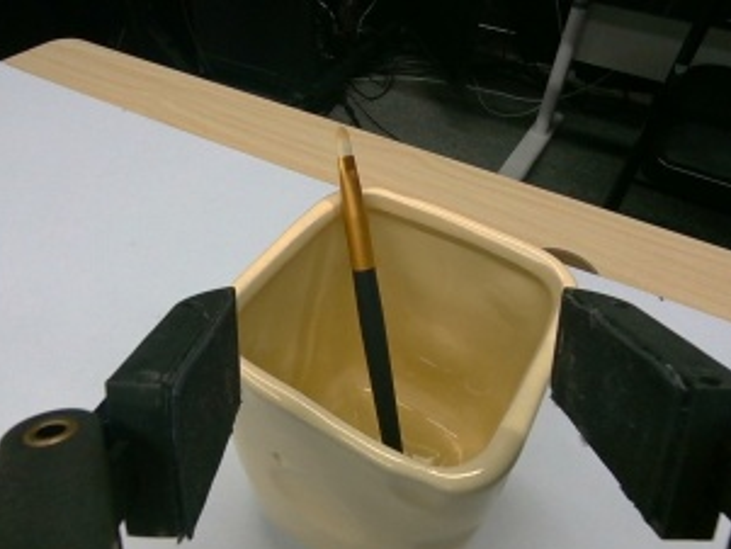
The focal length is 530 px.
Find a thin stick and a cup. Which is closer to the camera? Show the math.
Thin stick: at (353, 210), depth ≈ 15.8 cm
Cup: at (382, 506), depth ≈ 12.1 cm
Compare the depths: 12.1 < 15.8
Closer to the camera: cup
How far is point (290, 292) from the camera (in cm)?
16.1
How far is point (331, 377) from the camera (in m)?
0.218
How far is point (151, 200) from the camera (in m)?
0.342
